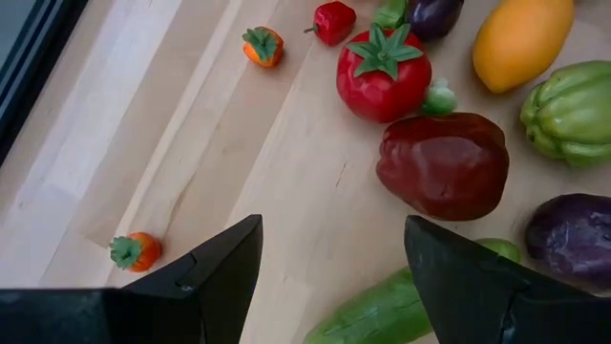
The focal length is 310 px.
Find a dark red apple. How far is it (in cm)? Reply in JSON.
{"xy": [444, 163], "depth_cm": 18.8}
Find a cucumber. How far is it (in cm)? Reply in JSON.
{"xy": [376, 311], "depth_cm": 21.8}
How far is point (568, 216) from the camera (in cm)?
20.2
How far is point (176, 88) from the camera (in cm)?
29.7
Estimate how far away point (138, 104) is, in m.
0.30
